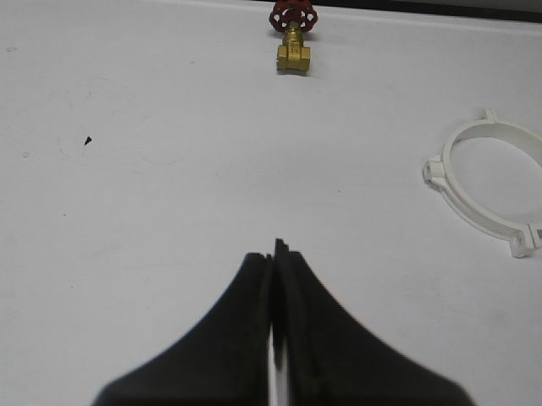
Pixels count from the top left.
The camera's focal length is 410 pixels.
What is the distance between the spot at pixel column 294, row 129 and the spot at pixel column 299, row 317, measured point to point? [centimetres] Approximately 33.2 cm.
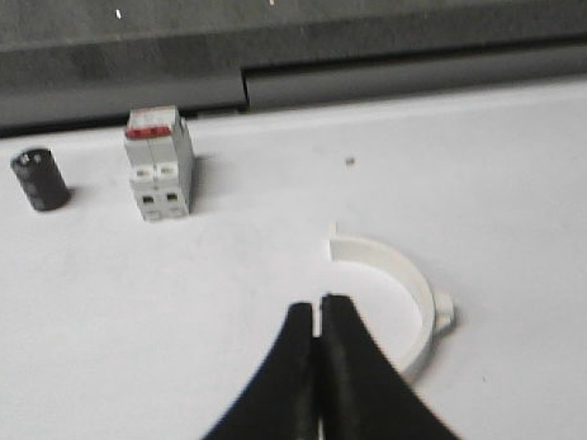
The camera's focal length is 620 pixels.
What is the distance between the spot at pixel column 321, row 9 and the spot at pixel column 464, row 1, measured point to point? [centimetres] Approximately 12.3 cm.
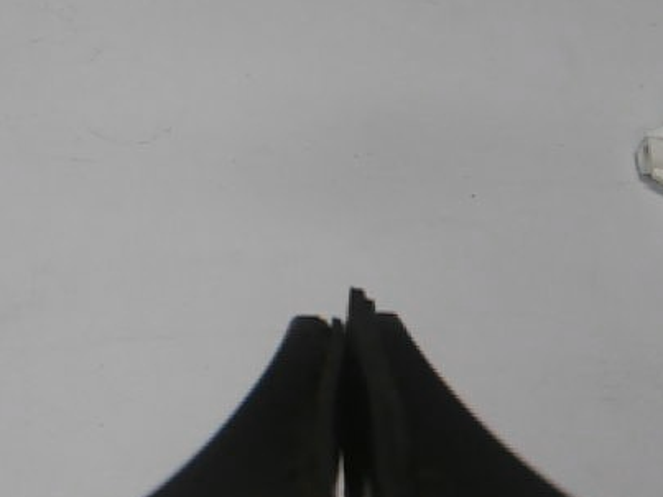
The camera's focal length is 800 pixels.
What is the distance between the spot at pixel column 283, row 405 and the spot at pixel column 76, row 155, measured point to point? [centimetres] Approximately 29.5 cm.
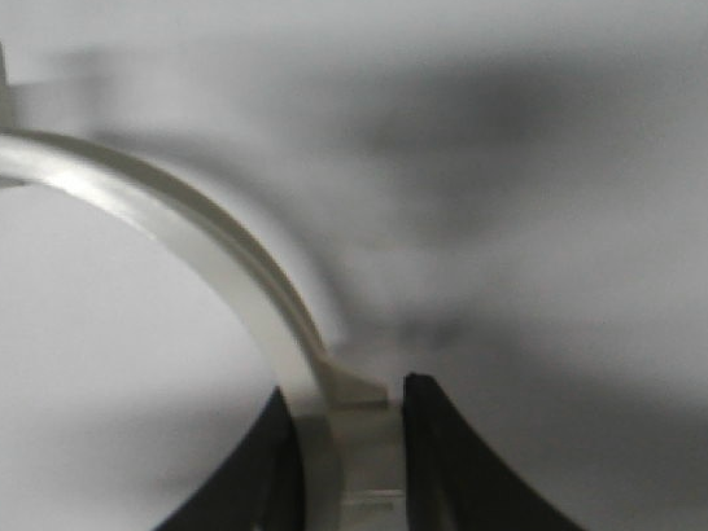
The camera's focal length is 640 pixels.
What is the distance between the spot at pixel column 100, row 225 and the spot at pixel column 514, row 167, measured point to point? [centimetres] Approximately 8.7 cm.
